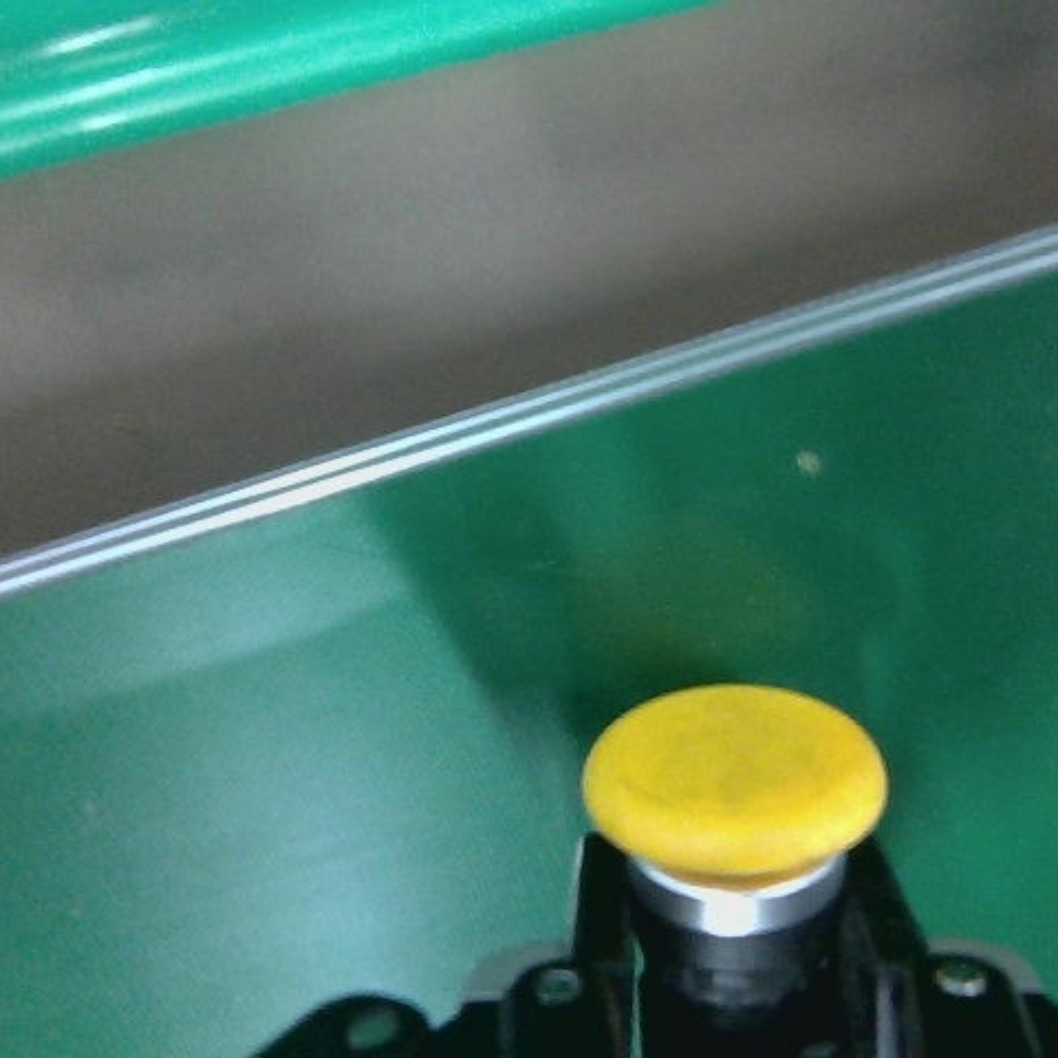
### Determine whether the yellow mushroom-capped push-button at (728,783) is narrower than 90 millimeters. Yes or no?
Yes.

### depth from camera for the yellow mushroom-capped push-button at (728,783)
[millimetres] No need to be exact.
The estimated depth of the yellow mushroom-capped push-button at (728,783) from the camera is 133 millimeters.

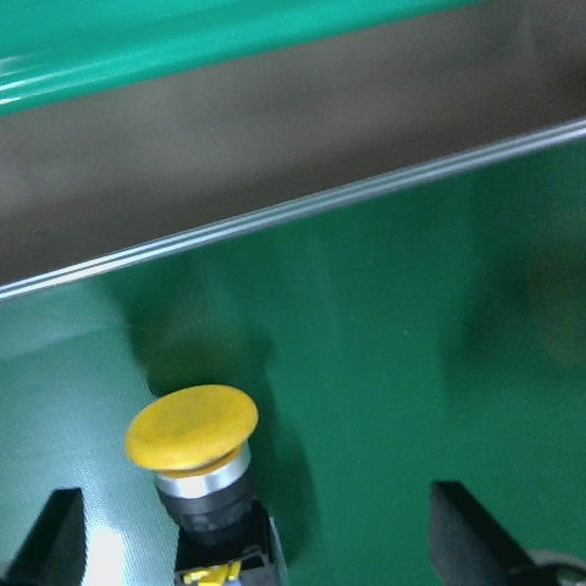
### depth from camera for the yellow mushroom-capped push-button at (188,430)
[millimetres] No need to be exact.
The estimated depth of the yellow mushroom-capped push-button at (188,430) from the camera is 165 millimeters.

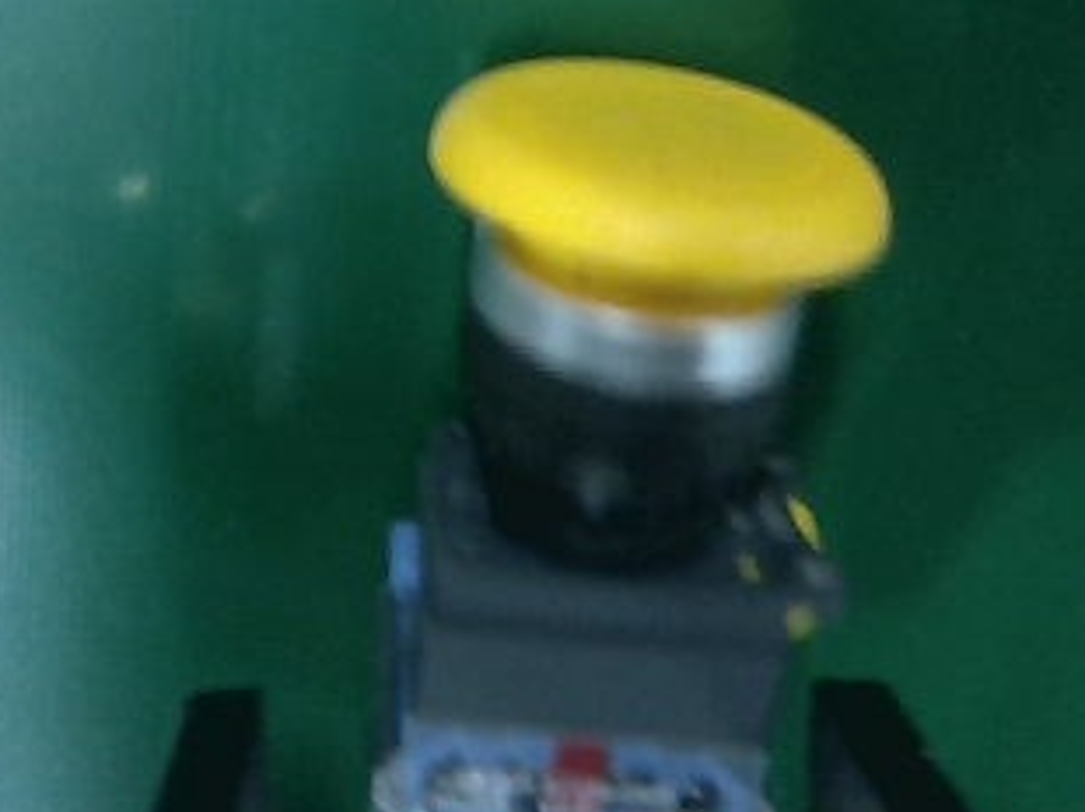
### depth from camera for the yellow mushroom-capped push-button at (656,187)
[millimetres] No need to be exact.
The estimated depth of the yellow mushroom-capped push-button at (656,187) from the camera is 136 millimeters.

